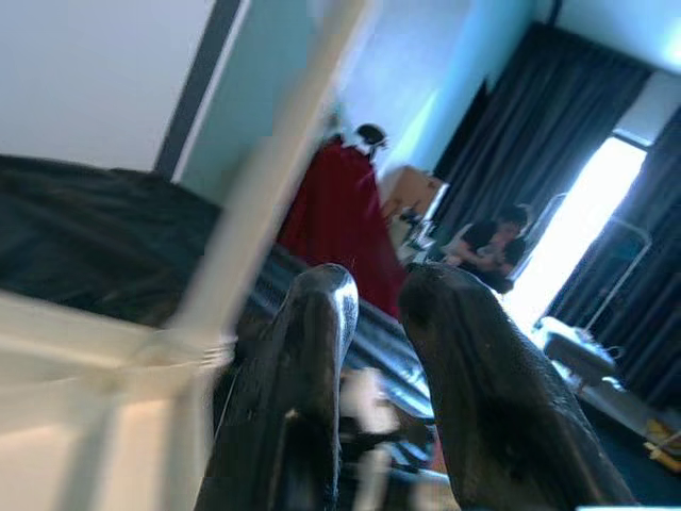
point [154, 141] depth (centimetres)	86
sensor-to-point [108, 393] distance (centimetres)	30
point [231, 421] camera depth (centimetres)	6
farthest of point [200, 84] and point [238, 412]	point [200, 84]
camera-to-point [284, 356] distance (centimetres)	7
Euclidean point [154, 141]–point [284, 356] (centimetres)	91
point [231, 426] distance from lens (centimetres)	6
